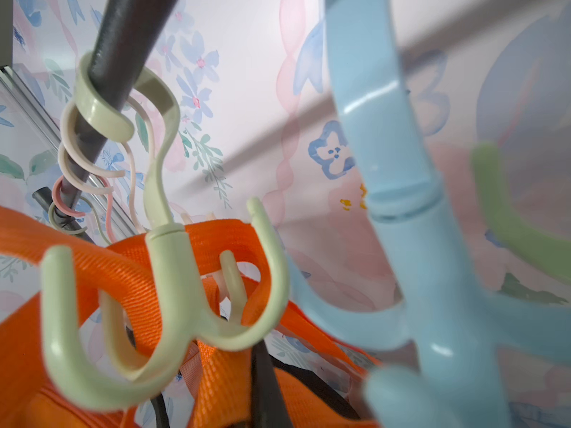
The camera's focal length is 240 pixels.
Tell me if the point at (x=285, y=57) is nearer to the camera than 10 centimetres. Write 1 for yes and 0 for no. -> 0
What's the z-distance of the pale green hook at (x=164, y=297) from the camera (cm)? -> That's 7.0 centimetres.
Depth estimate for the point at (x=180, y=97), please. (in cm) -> It's roughly 33.7 centimetres from the lens.
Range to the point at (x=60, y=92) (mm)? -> About 458 millimetres.
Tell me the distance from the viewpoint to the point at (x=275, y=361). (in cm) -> 56.1 centimetres.
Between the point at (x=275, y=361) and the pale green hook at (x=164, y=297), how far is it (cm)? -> Straight line: 57.4 centimetres.
